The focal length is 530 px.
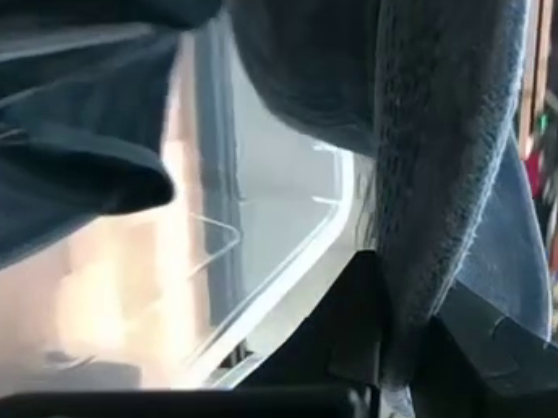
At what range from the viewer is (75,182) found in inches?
13.00

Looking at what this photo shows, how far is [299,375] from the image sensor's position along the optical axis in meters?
0.06

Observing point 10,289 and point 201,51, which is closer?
point 10,289

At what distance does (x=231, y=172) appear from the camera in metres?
0.47

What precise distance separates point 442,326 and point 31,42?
29.3 centimetres

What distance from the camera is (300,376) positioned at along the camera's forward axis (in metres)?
0.06

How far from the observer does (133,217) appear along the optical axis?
390 mm

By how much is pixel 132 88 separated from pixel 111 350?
182 millimetres

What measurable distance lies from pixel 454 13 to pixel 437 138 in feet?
0.06

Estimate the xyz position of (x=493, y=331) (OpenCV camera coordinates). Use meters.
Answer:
(0.029, 0.017, 0.068)

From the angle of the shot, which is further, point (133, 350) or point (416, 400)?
point (133, 350)

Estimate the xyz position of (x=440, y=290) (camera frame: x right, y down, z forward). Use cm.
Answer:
(2.5, 1.3, 7.9)

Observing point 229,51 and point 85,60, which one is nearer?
point 85,60

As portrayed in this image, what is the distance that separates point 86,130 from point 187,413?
321 millimetres

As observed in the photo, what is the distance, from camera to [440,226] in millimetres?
80

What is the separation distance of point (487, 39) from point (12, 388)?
339 mm

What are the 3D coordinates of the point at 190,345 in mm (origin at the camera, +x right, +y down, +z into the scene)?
(-72, 115, 460)

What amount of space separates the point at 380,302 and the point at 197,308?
1.295ft

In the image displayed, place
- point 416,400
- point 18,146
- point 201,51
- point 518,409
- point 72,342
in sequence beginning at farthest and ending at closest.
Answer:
point 201,51 → point 72,342 → point 18,146 → point 416,400 → point 518,409

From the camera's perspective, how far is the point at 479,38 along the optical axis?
7.3 centimetres

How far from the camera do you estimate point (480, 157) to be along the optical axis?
7.5cm

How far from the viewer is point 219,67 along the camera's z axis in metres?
0.44

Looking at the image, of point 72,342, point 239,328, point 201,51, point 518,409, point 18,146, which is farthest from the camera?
point 239,328
